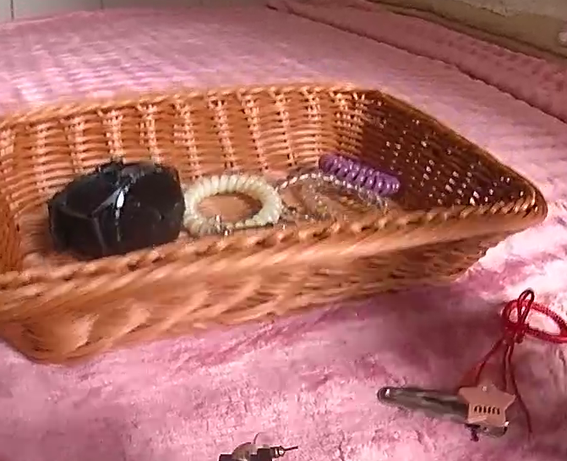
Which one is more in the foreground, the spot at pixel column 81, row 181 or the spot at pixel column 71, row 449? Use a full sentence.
Looking at the spot at pixel column 81, row 181 and the spot at pixel column 71, row 449, what sits nearer the lens is the spot at pixel column 71, row 449.
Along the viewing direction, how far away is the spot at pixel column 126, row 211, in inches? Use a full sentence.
Relative to the camera, the spot at pixel column 126, row 211 sits at a depth of 8.6 in.
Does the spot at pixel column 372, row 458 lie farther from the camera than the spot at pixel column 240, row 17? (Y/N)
N
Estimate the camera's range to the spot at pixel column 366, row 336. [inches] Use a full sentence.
In camera coordinates, the spot at pixel column 366, row 336 has a depth of 9.1 in.
